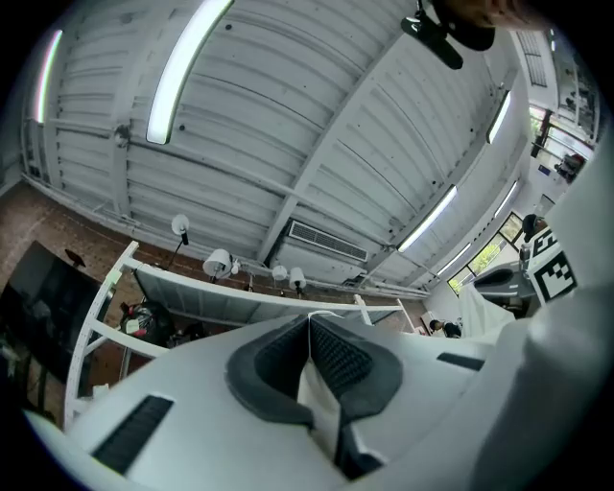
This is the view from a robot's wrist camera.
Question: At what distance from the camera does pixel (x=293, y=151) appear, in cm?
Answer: Its depth is about 122.7cm.

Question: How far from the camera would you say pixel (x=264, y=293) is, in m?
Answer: Estimated at 1.649m.

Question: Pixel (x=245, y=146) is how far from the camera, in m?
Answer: About 1.114m from the camera.

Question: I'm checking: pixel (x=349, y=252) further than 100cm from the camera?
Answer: Yes

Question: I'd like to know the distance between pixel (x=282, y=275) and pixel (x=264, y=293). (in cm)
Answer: The distance is about 63.3cm.

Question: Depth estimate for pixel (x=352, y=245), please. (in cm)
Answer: 191.8cm, roughly.

